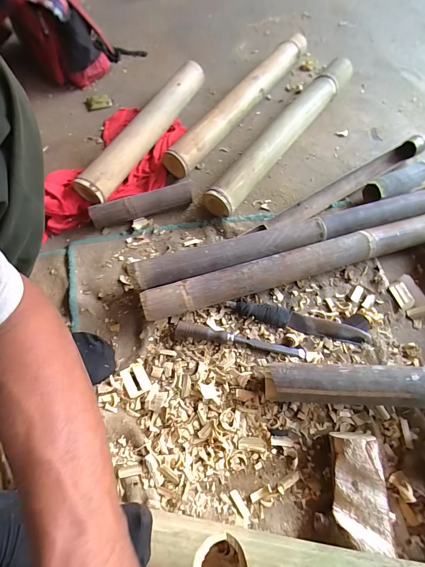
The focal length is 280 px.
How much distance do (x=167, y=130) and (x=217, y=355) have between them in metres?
0.581

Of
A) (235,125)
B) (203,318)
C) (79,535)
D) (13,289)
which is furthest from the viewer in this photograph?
(235,125)

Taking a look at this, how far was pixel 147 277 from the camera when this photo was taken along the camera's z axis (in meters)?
0.517

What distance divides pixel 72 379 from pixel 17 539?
0.250 metres

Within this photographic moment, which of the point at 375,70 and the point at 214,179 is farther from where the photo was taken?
the point at 375,70

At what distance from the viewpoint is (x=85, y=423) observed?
21.1 cm

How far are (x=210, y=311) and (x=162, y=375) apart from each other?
5.92 inches

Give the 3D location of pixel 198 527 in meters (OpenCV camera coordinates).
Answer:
(-0.018, 0.316, 0.364)

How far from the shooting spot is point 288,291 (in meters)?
0.578

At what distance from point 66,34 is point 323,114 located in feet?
2.242

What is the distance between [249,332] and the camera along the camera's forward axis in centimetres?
54.4

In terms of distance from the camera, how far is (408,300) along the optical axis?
0.556 meters

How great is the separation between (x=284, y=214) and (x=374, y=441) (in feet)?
1.476

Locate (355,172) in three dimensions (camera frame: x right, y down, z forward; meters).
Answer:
(0.339, -0.263, 0.663)

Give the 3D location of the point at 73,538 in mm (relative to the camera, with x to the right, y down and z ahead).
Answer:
(-83, 151, 166)

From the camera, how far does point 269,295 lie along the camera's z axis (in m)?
0.574

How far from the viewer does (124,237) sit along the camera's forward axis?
63.3cm

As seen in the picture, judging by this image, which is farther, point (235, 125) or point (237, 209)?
point (235, 125)

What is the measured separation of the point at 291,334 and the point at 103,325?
1.206 ft

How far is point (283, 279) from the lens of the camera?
1.778 feet

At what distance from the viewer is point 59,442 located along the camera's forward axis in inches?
7.57

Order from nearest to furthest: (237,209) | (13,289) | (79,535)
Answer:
(79,535), (13,289), (237,209)

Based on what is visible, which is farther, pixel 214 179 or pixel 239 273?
pixel 214 179
